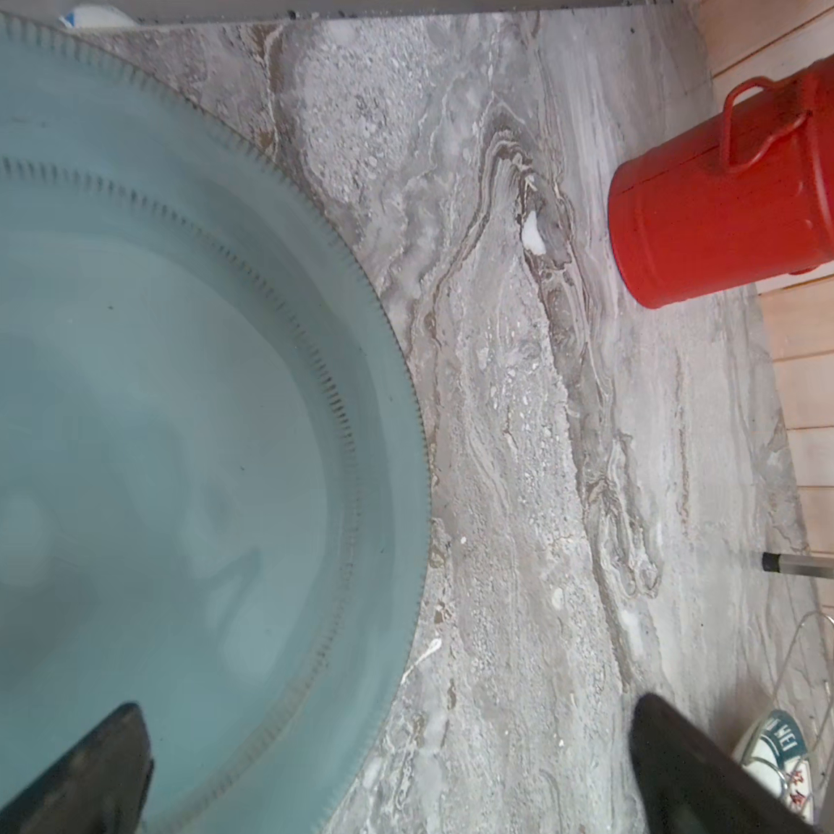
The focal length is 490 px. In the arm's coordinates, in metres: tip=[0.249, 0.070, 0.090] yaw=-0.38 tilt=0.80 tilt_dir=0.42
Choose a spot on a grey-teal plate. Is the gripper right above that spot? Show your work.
Grey-teal plate: pixel (9, 413)
Spot straight below the gripper: (238, 632)
Offset right in the image ≈ -0.061 m
Offset up in the image ≈ 0.062 m
Image right, in the arm's axes = (cos(yaw), sin(yaw)) = (cos(-0.38), sin(-0.38)) = (0.929, -0.371)
Image up, in the arm's axes = (-sin(yaw), cos(yaw)) = (0.371, 0.929)
Move = offset right × image right + offset up × image up = -0.061 × (0.929, -0.371) + 0.062 × (0.371, 0.929) = (-0.034, 0.080) m
Goal = tip + move = (0.249, 0.070) + (-0.034, 0.080) = (0.215, 0.150) m
Distance to move = √((-0.034)² + 0.080²) = 0.087 m
Lined up (within 0.02 m)? 0.087 ≥ 0.02, so no
